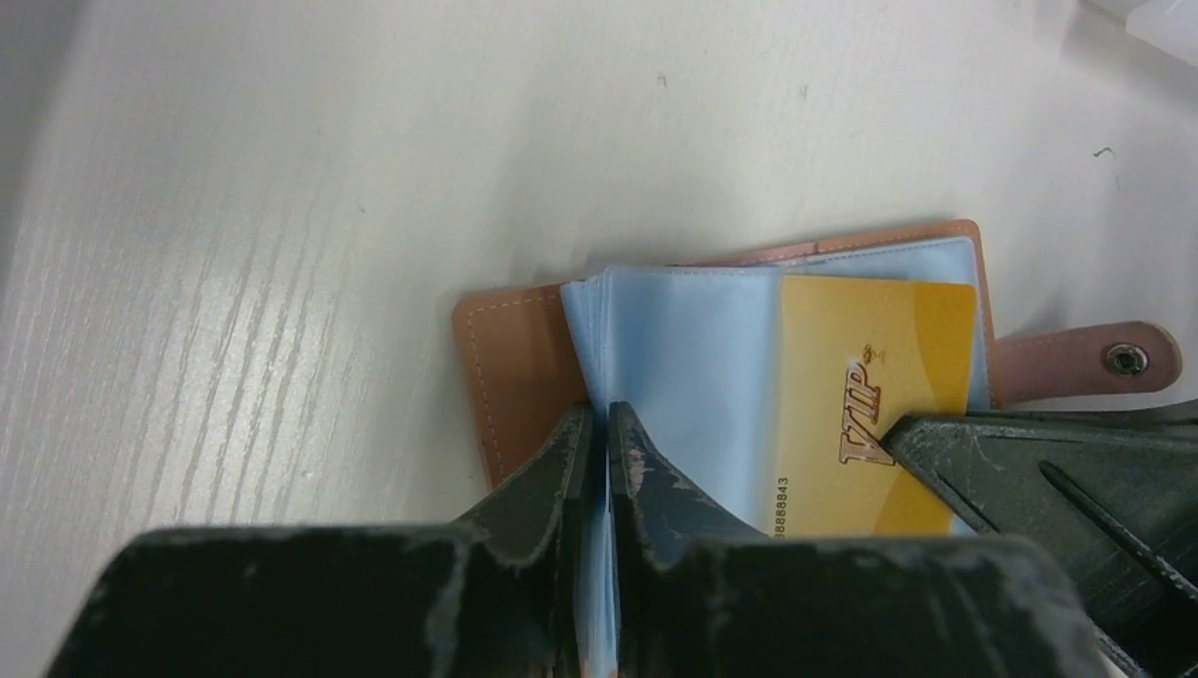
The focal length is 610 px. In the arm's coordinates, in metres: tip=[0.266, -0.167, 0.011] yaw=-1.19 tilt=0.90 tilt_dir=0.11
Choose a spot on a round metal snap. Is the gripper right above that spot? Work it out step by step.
Round metal snap: pixel (1125, 353)
Going straight down, the gripper lands at: (592, 413)
Offset right in the image ≈ 0.154 m
Offset up in the image ≈ 0.013 m
Image right, in the arm's axes = (cos(yaw), sin(yaw)) = (cos(-1.19), sin(-1.19)) = (0.372, -0.928)
Image up, in the arm's axes = (-sin(yaw), cos(yaw)) = (0.928, 0.372)
Move = offset right * image right + offset up * image up = 0.154 * (0.372, -0.928) + 0.013 * (0.928, 0.372) = (0.069, -0.138) m
Target = tip + move = (0.266, -0.167) + (0.069, -0.138) = (0.335, -0.305) m
Distance to move = sqrt(0.069^2 + (-0.138)^2) = 0.154 m
Lined up (within 0.02 m)? 0.154 >= 0.02, so no
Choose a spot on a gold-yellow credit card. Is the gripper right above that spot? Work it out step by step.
Gold-yellow credit card: pixel (875, 356)
Going straight down, the gripper lands at: (592, 413)
Offset right in the image ≈ 0.074 m
Offset up in the image ≈ 0.013 m
Image right, in the arm's axes = (cos(yaw), sin(yaw)) = (cos(-1.19), sin(-1.19)) = (0.372, -0.928)
Image up, in the arm's axes = (-sin(yaw), cos(yaw)) = (0.928, 0.372)
Move = offset right * image right + offset up * image up = 0.074 * (0.372, -0.928) + 0.013 * (0.928, 0.372) = (0.040, -0.064) m
Target = tip + move = (0.266, -0.167) + (0.040, -0.064) = (0.306, -0.231) m
Distance to move = sqrt(0.040^2 + (-0.064)^2) = 0.075 m
Lined up (within 0.02 m)? 0.075 >= 0.02, so no
